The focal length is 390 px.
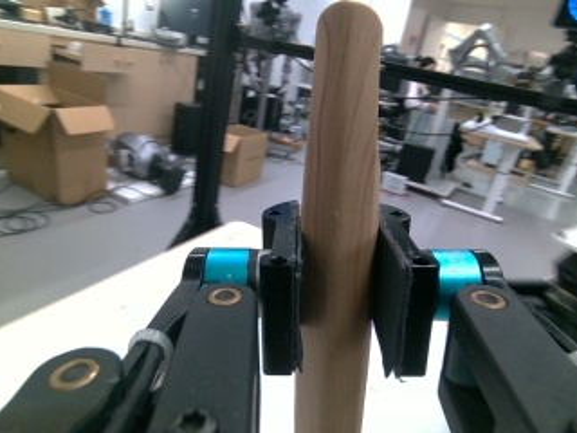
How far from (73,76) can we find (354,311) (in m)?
2.609

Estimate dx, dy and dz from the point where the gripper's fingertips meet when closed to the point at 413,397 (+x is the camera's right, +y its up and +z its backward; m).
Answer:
(0.136, -0.205, -0.341)

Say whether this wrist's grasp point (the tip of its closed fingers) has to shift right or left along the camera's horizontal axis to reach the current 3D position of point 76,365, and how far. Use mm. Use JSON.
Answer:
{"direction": "left", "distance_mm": 41}

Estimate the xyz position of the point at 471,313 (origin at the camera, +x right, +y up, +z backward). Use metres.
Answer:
(0.031, -0.017, -0.066)

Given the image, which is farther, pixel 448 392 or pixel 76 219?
pixel 76 219

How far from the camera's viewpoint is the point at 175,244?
1507 millimetres

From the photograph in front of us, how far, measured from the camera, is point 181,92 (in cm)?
321.5

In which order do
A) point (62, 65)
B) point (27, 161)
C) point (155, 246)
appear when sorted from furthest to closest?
point (62, 65) > point (27, 161) > point (155, 246)

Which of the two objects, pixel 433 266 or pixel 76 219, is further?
pixel 76 219

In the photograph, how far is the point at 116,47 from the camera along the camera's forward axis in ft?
8.114

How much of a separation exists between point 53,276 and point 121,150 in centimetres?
108.4

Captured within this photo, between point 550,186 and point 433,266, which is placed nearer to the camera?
point 433,266

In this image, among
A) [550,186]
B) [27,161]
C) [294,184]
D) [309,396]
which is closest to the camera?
[309,396]

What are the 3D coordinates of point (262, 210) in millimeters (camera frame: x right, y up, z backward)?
(-164, 40, -2489)

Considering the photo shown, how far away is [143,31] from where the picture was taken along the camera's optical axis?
10.197ft

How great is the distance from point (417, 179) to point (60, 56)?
2824 mm

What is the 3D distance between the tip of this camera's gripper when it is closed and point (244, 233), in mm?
673

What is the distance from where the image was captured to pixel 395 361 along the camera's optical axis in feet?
0.271

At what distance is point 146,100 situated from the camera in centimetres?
290.2

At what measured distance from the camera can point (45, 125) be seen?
1.885 metres

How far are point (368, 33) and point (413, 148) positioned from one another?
3526 millimetres

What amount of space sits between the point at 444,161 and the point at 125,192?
2.748 m

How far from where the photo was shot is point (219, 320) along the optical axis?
0.212ft

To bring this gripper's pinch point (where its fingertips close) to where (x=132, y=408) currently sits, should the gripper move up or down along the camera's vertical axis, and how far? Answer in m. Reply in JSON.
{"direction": "down", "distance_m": 0.019}

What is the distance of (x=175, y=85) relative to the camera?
10.289 feet

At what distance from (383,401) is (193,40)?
3.558 metres

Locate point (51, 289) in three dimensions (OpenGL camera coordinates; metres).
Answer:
(-0.883, -0.272, -1.462)
